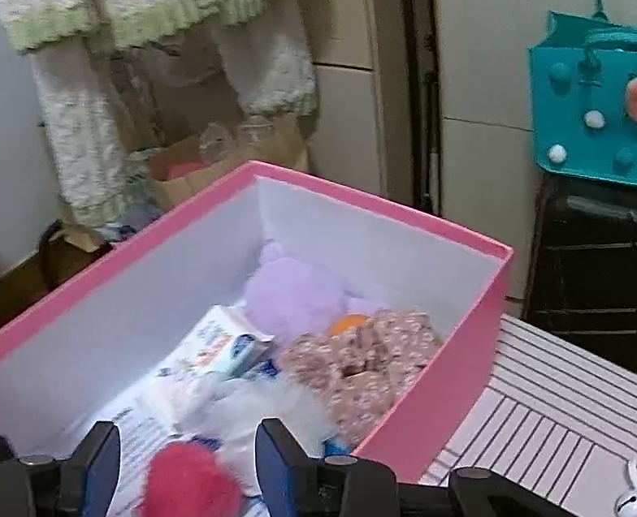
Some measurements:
Q1. distance camera the spot at pixel 157,185
No need to be exact.
A1. ~110 centimeters

Q2. Is the separation between the spot at pixel 502,177 and the camera under 200 centimeters?
A2. yes

Q3. The spot at pixel 564,35 — depth? No need to be exact.
A3. ~80 centimeters

Q4. From the viewpoint of this shot, is the spot at pixel 366,413 under 60 centimeters away?
A4. yes

Q5. What's the camera's distance to the spot at pixel 67,37? No need to be exact.
A5. ~77 centimeters

Q6. Checking: how far is the spot at pixel 309,338 from the spot at pixel 502,177? No need to be exact.
A6. ~86 centimeters

